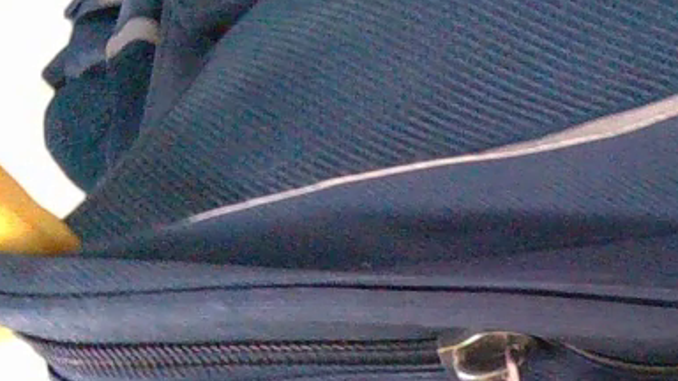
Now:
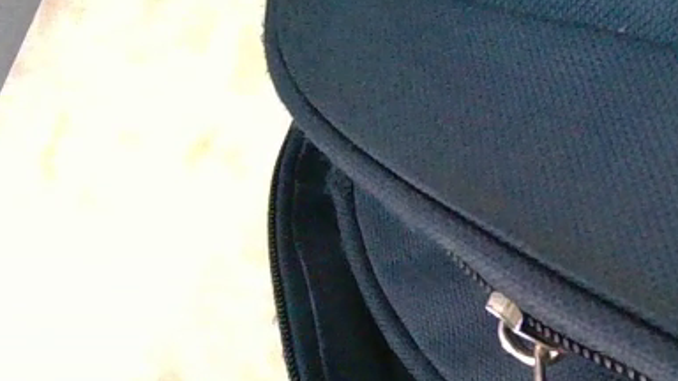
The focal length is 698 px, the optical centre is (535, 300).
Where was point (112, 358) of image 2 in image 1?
out of view
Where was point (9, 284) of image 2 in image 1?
out of view
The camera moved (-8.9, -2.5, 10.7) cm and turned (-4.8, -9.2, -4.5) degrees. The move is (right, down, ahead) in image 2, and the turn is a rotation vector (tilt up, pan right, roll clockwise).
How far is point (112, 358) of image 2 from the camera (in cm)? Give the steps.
In image 1: out of view, so can't triangulate
Depth by eye ≈ 31.5 cm
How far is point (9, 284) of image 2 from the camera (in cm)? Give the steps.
In image 1: out of view, so can't triangulate
Depth by eye ≈ 39.3 cm
